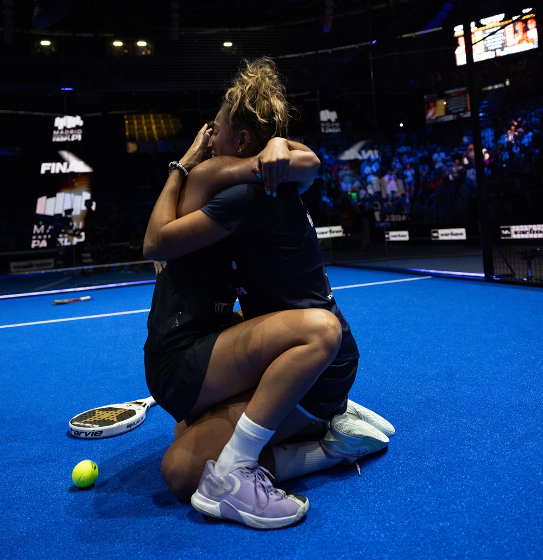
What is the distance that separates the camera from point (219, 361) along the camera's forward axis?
1.61 metres

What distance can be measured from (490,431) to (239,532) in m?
1.04

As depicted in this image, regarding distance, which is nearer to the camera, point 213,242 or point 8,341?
point 213,242

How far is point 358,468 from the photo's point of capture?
1733 mm

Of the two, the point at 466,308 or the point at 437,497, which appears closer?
the point at 437,497

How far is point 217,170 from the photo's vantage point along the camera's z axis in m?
1.63

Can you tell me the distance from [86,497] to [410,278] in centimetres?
563

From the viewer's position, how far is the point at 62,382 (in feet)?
10.1

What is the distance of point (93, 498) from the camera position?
5.56 ft

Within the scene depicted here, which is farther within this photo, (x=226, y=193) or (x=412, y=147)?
(x=412, y=147)

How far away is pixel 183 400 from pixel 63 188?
7965 mm

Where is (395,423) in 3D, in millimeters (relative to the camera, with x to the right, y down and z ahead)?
(503, 580, 2119)

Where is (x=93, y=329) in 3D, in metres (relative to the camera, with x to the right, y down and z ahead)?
(-1.60, 0.44, 4.69)

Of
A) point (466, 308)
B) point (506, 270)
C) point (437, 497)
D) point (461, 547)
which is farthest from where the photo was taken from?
point (506, 270)

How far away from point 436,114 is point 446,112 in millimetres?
163

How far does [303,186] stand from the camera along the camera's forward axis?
1.76 metres

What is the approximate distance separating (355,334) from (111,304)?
145 inches

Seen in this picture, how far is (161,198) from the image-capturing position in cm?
170

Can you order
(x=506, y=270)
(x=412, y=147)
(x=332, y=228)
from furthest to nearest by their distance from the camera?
(x=332, y=228), (x=412, y=147), (x=506, y=270)

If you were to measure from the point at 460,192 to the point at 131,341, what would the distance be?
4848 mm

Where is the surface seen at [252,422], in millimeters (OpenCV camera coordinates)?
(-54, 408, 1497)

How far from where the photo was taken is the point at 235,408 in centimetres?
165

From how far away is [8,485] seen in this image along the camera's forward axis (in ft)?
5.94
